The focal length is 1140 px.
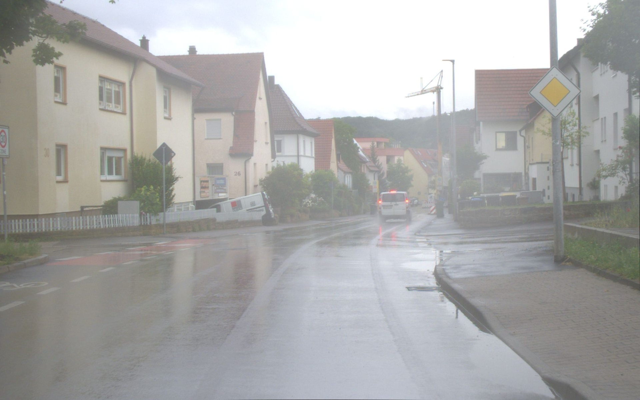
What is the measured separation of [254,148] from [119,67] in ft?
79.6

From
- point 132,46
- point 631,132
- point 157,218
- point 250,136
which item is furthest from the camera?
point 250,136

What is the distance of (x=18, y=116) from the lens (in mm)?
38556

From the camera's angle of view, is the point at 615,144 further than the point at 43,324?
Yes

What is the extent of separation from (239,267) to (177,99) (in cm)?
1996

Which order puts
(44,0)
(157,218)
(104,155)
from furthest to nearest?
(104,155) > (157,218) > (44,0)

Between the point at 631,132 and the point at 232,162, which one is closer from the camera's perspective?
the point at 631,132

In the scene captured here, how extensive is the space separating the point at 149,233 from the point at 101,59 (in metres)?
10.6

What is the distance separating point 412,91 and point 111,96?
29.1 m

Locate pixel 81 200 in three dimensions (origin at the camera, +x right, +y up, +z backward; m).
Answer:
(-8.62, -0.16, -41.70)

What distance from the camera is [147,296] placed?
165ft

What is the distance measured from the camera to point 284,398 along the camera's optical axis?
8263 millimetres

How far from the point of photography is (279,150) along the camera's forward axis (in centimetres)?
7814

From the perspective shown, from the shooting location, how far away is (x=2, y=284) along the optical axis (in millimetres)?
16747

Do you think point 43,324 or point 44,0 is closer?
point 44,0

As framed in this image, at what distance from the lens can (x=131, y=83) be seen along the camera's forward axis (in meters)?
48.8

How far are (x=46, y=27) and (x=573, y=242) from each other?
9488mm

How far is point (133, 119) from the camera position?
4839 centimetres

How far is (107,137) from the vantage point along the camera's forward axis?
147ft

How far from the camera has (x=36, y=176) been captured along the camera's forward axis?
126 feet

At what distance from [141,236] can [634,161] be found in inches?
602

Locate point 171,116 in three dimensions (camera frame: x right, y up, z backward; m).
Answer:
(-6.52, 3.54, -50.97)

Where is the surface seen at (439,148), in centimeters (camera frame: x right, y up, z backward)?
(193, 75, -1817)
